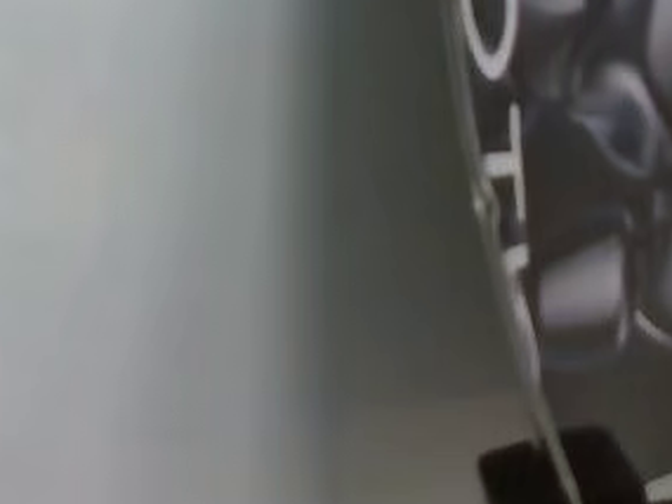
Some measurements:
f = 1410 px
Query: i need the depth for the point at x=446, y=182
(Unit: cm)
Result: 21.8 cm.
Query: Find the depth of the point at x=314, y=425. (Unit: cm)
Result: 20.8 cm.
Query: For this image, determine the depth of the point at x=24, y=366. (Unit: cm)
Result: 17.0 cm.
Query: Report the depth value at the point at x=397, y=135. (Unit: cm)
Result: 20.8 cm.
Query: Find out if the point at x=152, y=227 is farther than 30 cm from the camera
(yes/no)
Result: No.
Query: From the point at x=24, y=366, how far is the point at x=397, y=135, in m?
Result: 0.067 m.
